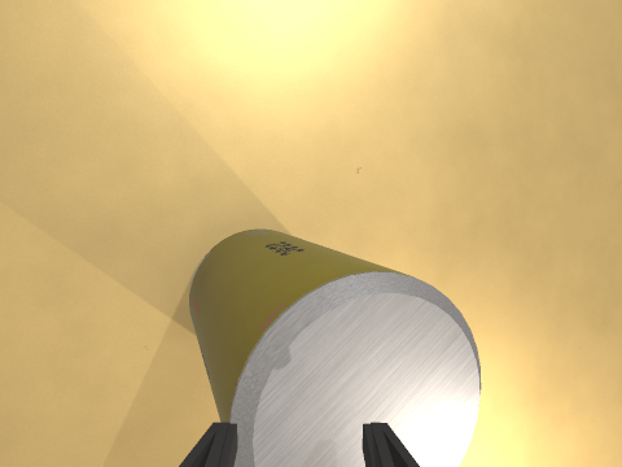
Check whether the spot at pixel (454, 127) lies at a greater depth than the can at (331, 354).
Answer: yes
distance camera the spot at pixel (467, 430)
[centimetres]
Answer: 10.5cm, roughly.
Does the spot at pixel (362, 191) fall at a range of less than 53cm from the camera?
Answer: yes
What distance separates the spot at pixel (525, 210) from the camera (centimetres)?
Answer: 26.5cm.
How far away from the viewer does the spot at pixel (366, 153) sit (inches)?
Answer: The spot at pixel (366, 153) sits about 8.8in away.
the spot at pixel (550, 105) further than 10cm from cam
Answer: yes
